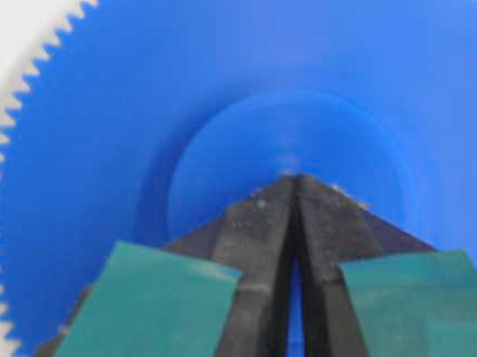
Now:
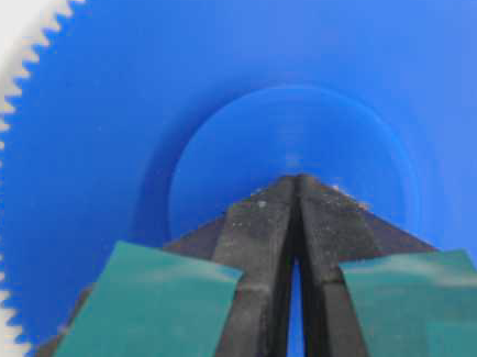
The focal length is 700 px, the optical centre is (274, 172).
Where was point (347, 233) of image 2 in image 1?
on the gripper
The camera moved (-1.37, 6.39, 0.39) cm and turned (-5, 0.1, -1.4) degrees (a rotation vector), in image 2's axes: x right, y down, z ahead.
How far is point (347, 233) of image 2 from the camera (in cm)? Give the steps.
Match in image 1: it moves with the camera, so can't triangulate
Depth by eye ≈ 11.1 cm
